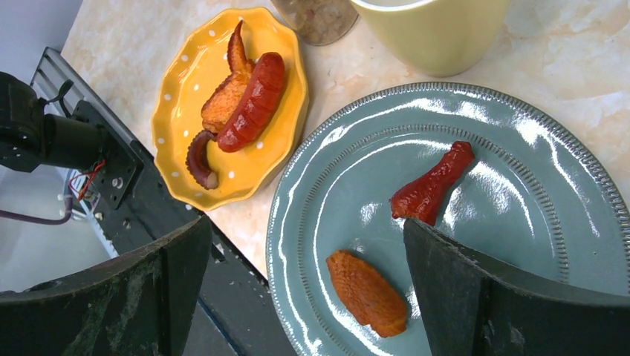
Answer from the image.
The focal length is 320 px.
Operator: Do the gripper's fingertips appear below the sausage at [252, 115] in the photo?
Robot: Yes.
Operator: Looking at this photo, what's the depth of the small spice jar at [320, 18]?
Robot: 25.7cm.
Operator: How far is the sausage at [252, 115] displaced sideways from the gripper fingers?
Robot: Left: 4.8cm.
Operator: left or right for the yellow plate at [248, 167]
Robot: Left.
